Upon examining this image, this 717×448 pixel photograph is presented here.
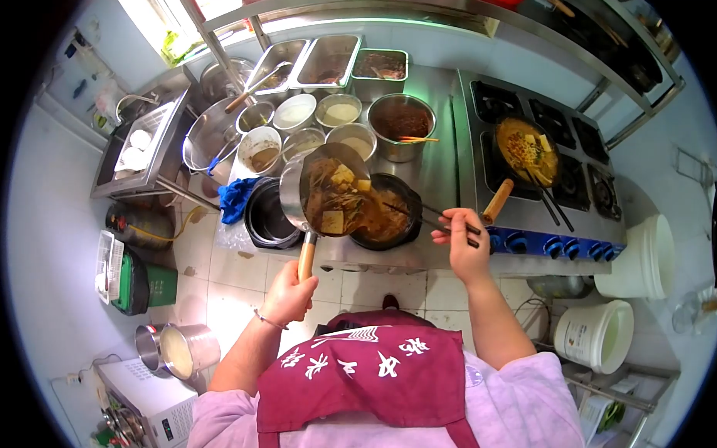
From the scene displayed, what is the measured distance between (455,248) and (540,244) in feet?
1.382

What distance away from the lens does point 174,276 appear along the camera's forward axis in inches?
62.63

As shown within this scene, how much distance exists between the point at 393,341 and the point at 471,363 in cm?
9.9

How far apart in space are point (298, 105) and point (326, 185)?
1.292ft

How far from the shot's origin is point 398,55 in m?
0.695

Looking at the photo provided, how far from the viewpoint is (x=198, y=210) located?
1673mm

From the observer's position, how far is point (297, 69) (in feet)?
2.134

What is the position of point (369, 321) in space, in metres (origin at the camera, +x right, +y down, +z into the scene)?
(0.021, 0.185, 0.428)

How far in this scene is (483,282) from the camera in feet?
1.011

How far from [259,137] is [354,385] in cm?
70.5

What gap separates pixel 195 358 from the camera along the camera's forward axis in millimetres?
1100

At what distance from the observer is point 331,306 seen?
1.395 meters

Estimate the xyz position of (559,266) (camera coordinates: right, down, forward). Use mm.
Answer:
(730, 147, 626)

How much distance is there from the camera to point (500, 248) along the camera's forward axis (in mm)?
538

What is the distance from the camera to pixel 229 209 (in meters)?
0.656

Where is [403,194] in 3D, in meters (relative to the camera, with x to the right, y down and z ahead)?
(0.109, -0.072, 0.575)

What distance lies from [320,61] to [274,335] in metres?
0.859
